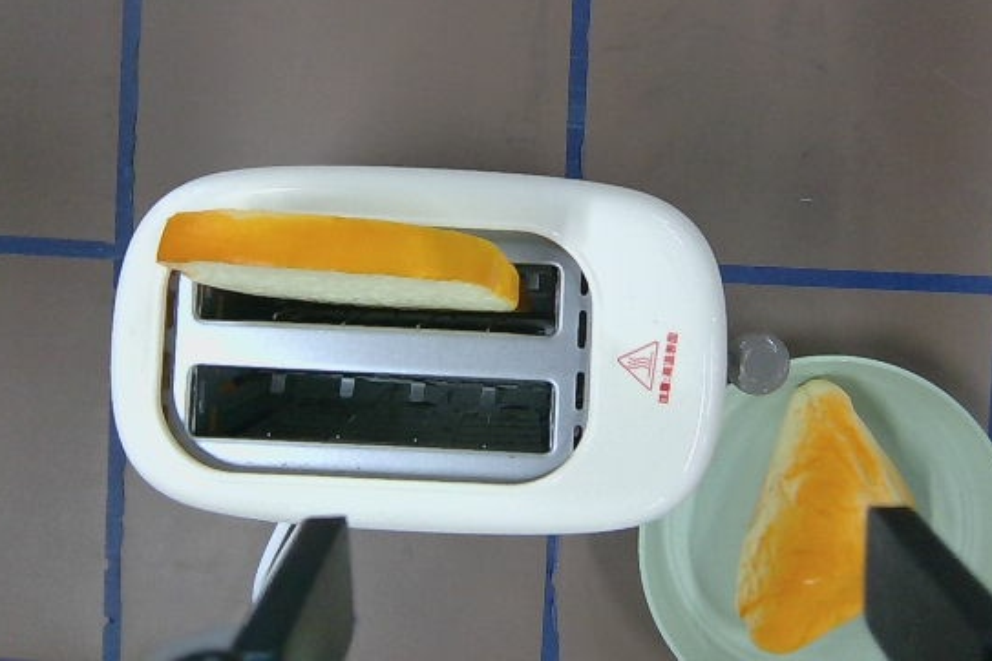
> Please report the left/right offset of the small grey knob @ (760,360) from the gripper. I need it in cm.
right: 7.2
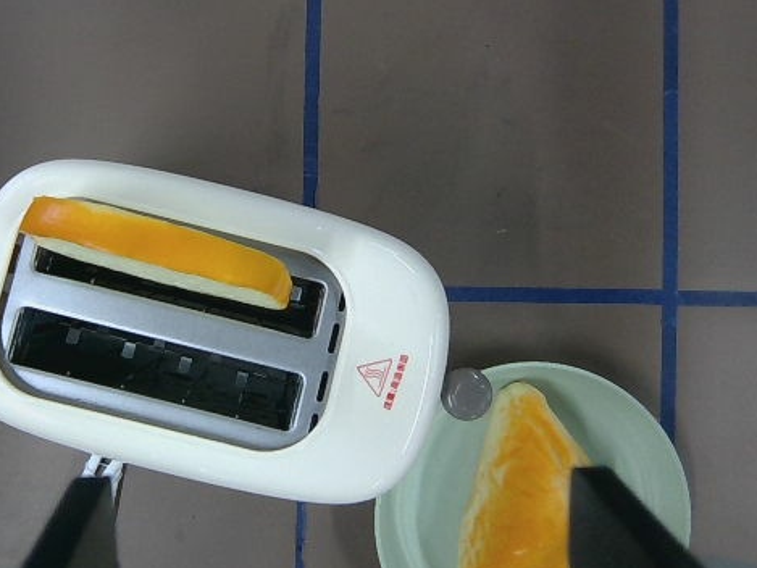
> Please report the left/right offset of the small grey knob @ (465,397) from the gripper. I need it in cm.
right: 7.4
